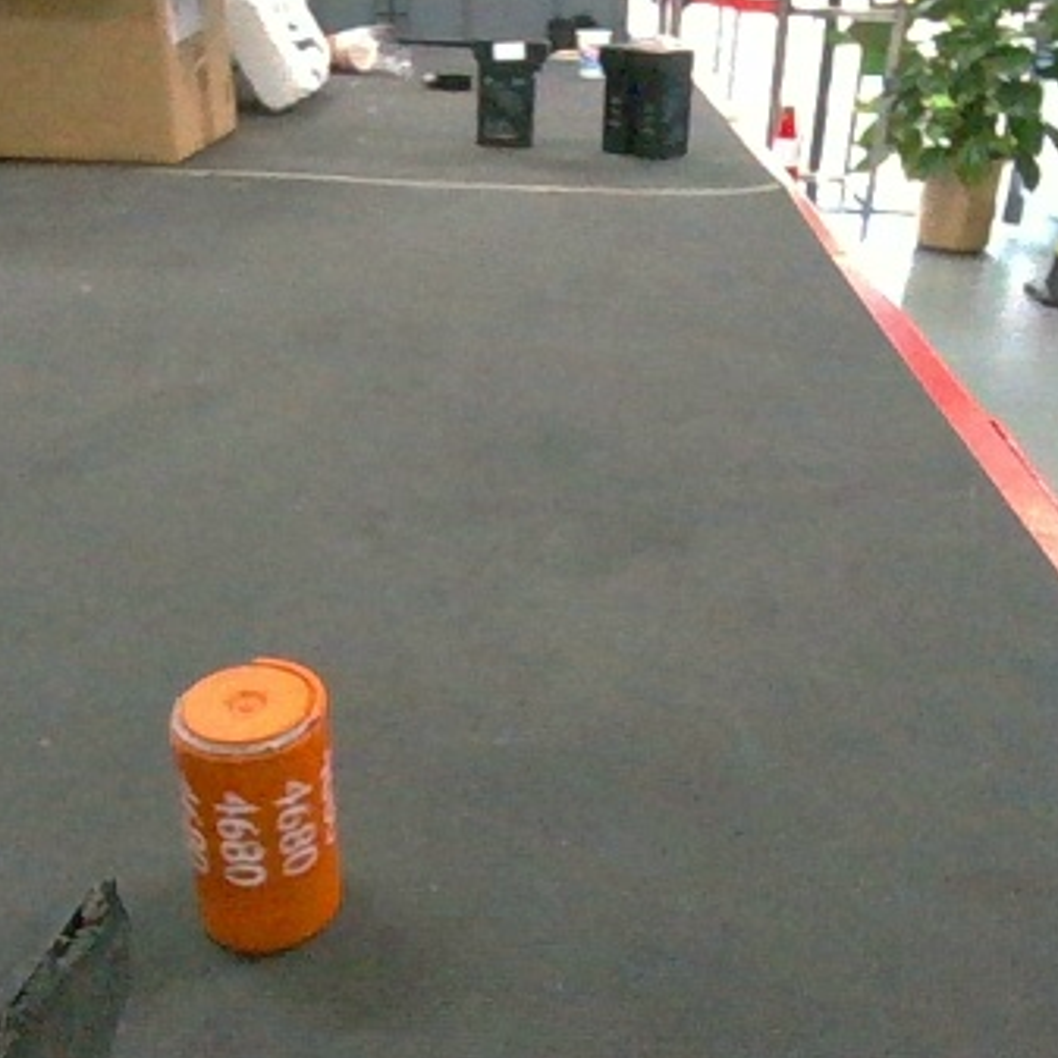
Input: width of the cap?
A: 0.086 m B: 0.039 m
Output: B
